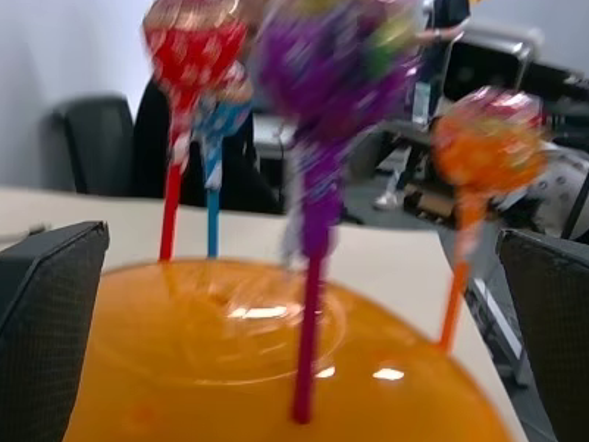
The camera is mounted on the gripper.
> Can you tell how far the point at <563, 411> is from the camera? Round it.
About 3 inches
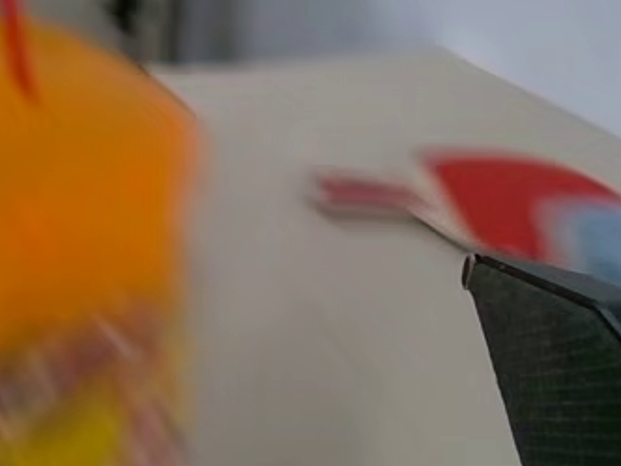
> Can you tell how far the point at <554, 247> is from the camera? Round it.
About 20 inches
